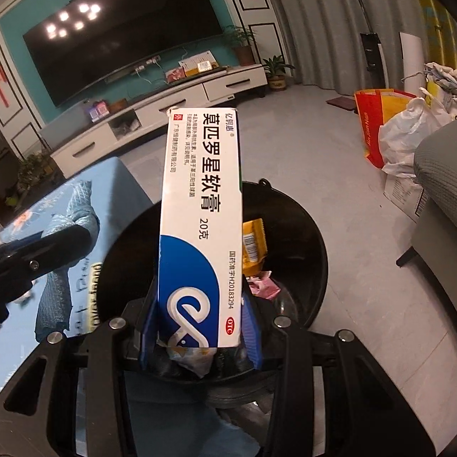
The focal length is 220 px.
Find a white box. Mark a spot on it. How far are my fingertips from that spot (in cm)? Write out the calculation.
Where the fingertips would meet: at (203, 286), depth: about 12.9 cm
White box: at (199, 271), depth: about 10.2 cm
Ahead = object depth - fingertip depth = 10.2 - 12.9 = -2.7 cm
Right of the fingertips: about -0.2 cm
Down from the fingertips: about -1.5 cm
Distance = sqrt(ahead^2 + right^2 + down^2) = sqrt((-2.7)^2 + (-0.2)^2 + (-1.5)^2) = 3.1 cm
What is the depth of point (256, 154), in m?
1.090
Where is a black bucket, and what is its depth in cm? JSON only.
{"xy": [138, 262], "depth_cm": 26.7}
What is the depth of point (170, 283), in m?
0.100
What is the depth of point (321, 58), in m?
1.403
